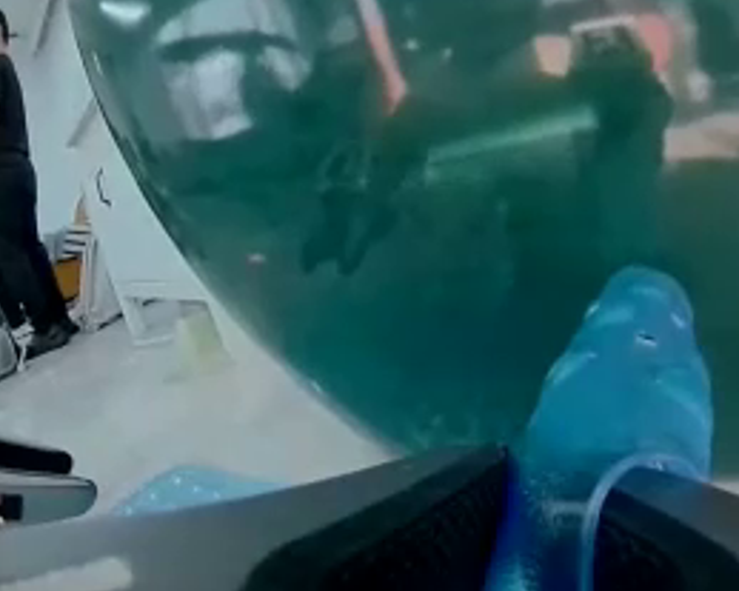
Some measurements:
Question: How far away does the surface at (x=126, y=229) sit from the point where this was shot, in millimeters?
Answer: 1350 millimeters

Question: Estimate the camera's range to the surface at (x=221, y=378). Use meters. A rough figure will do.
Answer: 0.99 meters

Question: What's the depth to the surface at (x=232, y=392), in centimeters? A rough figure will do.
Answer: 90 centimeters

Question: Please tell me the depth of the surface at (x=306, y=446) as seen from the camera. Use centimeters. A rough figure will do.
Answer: 61 centimeters

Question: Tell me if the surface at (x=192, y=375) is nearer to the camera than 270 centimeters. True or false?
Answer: True

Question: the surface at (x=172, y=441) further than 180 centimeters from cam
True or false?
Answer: False

